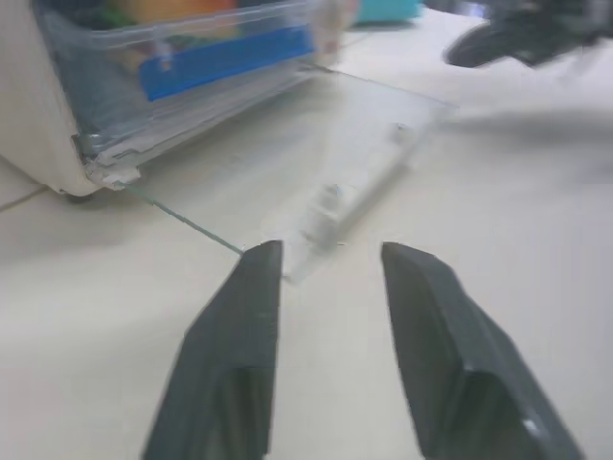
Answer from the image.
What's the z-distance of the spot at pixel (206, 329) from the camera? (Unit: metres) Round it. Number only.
0.07

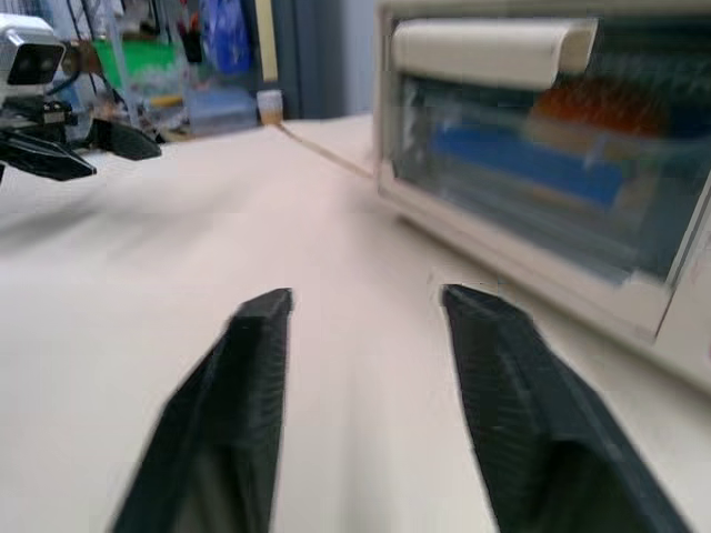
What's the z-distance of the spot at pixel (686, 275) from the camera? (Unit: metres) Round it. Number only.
0.20

